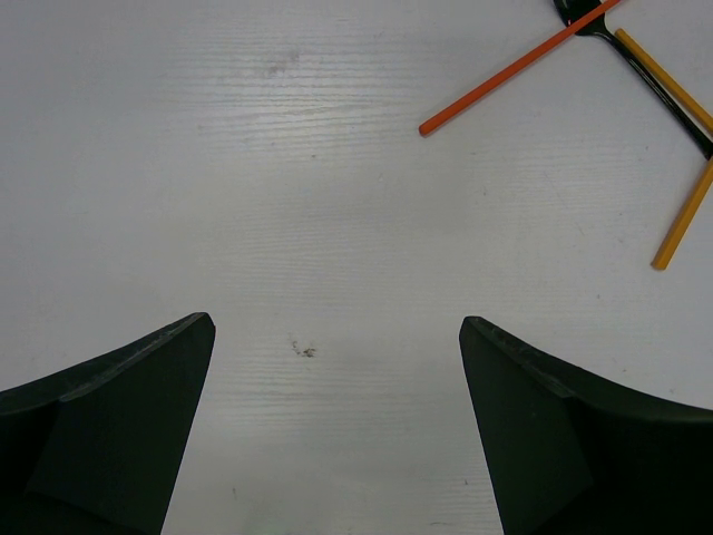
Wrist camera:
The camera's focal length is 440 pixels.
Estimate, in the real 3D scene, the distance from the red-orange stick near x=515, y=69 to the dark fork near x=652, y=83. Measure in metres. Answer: 0.085 m
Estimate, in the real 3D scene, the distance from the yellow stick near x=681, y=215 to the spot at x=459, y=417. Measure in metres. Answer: 0.193 m
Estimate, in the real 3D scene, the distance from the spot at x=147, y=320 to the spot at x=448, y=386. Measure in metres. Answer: 0.209 m
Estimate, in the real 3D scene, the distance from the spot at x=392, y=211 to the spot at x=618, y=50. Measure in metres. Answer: 0.169 m
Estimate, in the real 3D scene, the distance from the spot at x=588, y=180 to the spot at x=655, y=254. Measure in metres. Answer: 0.066 m
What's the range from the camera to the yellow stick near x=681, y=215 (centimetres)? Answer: 27.4 cm
